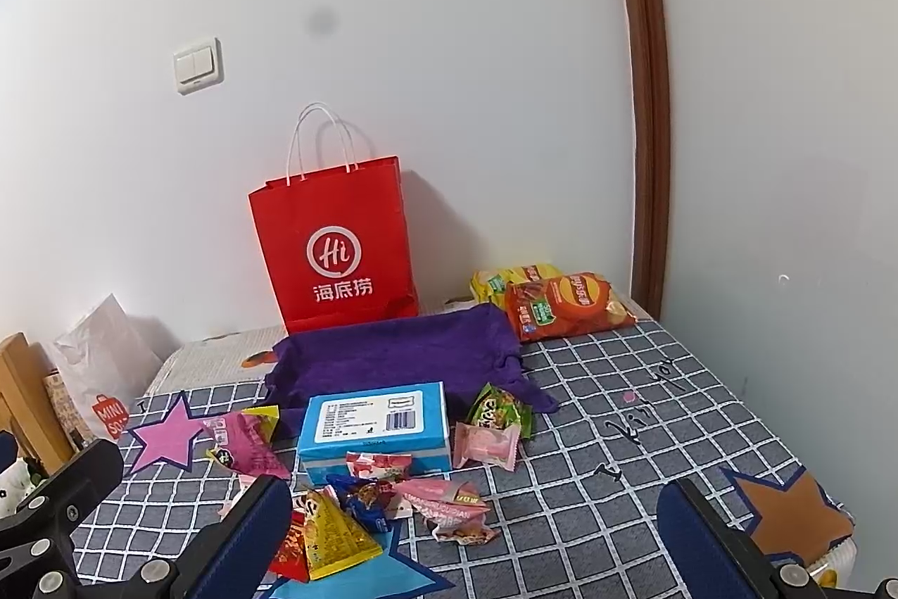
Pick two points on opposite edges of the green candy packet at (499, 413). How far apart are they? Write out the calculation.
Real span ~ 7.5 cm
Endpoints: (474, 402), (533, 428)
Span in the image = sqrt((533 - 474)**2 + (428 - 402)**2) = 64 px
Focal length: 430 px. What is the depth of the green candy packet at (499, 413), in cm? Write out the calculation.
Distance from the camera = focal length * real span / span in the image = 430 * 7.5 / 64 = 50.4 cm
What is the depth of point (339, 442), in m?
0.413
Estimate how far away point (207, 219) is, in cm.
64.5
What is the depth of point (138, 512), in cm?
38.1
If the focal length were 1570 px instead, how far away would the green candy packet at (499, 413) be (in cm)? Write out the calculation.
Distance from the camera = focal length * real span / span in the image = 1570 * 7.5 / 64 = 184.0 cm
